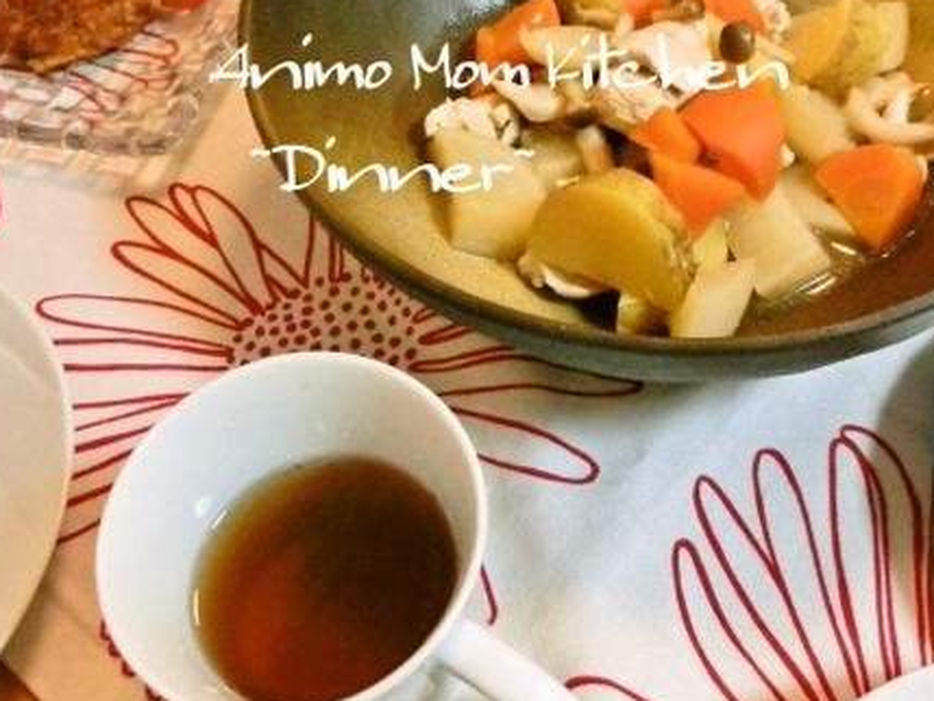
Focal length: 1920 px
**Compute the depth of the white mug at pixel [262, 449] in camera coordinates. [m] Leave out the unit.**
0.446

**How far is it from point [181, 438] over to the white mug at pixel [262, 449], in m? Leave out the unit.**
0.022

**What's the range from the camera to the potato chunk at pixel [617, 236], in m? Leave out the unit.**
0.465

**How far away from the viewer does point [922, 255] sit, in m? Leave out the unit.**
0.491

